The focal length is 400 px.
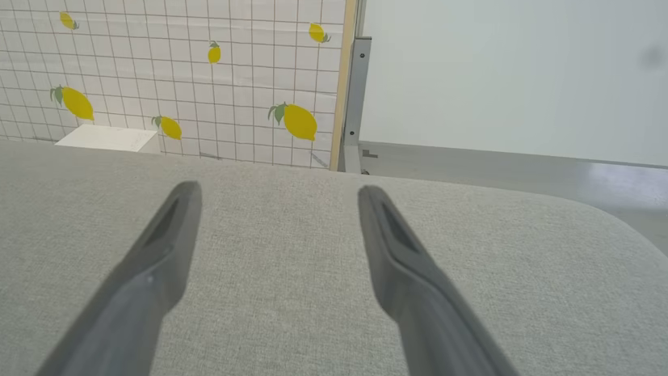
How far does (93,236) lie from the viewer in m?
0.32

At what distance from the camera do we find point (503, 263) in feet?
1.20

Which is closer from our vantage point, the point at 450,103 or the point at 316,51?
the point at 316,51

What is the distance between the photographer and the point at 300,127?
0.95 metres

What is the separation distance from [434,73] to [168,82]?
0.66m

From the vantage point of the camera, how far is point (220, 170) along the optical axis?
45.3 cm

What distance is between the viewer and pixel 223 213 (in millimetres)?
374

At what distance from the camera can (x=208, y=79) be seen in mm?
896

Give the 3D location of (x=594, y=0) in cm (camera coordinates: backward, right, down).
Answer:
(-95.3, 57.8, -41.9)

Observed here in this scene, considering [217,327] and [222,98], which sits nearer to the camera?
[217,327]

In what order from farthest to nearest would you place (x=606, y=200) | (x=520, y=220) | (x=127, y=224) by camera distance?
(x=606, y=200) → (x=520, y=220) → (x=127, y=224)

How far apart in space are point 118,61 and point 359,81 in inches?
23.39

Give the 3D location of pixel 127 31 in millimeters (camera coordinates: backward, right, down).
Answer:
(-834, -470, -360)

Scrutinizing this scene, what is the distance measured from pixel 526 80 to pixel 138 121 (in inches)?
38.49

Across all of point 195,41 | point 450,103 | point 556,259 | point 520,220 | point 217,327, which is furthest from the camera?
point 450,103

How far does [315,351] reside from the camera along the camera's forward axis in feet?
0.88

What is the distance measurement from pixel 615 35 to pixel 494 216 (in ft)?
2.73

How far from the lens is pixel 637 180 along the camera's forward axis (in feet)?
4.11

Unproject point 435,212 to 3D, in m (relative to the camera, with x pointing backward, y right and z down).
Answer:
(-0.425, 0.099, 0.023)

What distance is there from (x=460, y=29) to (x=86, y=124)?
3.209 feet

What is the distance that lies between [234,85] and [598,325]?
788 millimetres

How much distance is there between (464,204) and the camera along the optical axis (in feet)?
1.47

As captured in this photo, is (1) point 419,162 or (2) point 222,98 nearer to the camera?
(2) point 222,98
